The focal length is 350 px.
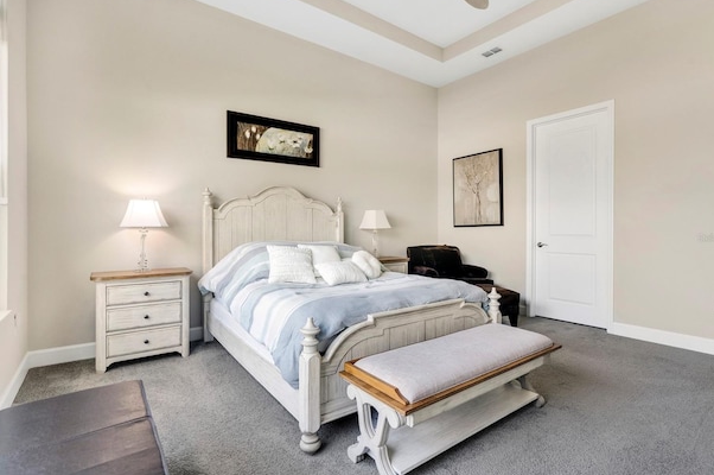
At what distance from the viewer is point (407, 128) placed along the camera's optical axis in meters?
4.95

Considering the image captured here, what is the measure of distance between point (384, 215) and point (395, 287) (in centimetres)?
198

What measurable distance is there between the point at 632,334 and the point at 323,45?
176 inches

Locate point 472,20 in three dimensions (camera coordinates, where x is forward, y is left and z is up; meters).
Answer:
(3.90, -1.29, 2.40)

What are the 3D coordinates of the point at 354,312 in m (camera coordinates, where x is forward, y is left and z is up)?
(1.89, 0.01, -0.40)

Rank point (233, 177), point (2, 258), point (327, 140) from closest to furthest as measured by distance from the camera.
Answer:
1. point (2, 258)
2. point (233, 177)
3. point (327, 140)

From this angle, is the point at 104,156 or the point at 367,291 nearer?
the point at 367,291

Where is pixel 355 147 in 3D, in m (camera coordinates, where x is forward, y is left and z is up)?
(4.43, 0.02, 1.13)

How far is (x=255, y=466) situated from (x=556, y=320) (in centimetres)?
367

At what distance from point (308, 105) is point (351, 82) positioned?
0.72 meters

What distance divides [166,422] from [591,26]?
5.02 m

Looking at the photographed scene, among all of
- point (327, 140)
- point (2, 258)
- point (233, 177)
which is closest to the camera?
point (2, 258)

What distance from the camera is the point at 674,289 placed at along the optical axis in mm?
3151

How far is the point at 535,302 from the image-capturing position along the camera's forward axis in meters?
4.21

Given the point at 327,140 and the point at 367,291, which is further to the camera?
the point at 327,140

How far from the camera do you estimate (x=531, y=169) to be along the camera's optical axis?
420 cm

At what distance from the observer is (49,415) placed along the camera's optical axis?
1236 millimetres

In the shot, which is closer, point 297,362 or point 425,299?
point 297,362

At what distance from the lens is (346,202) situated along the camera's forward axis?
14.3 ft

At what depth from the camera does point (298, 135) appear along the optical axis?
3929mm

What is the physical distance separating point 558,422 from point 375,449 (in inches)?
43.9

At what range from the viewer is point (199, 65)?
11.0ft

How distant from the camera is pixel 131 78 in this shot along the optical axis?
3.04 m
